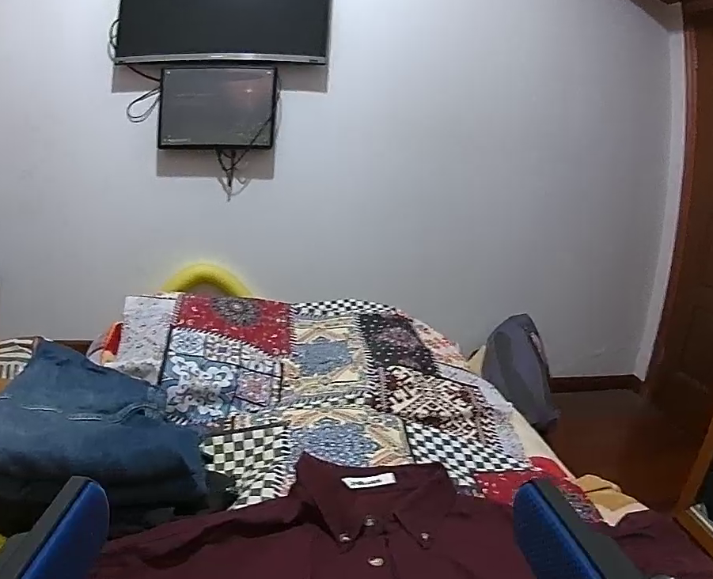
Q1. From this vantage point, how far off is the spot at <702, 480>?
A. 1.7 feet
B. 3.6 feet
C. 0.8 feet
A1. B. 3.6 feet

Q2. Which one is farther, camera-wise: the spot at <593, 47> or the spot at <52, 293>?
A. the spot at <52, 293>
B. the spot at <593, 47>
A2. B. the spot at <593, 47>

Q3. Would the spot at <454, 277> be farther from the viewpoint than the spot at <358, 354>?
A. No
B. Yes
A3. B. Yes

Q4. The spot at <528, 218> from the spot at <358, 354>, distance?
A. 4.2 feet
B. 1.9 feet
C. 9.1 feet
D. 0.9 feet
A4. A. 4.2 feet

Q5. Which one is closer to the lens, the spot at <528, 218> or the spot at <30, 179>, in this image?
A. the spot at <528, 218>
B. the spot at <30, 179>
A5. B. the spot at <30, 179>

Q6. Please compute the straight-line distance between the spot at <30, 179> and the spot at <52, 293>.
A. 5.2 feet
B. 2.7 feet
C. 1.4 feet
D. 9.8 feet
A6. C. 1.4 feet

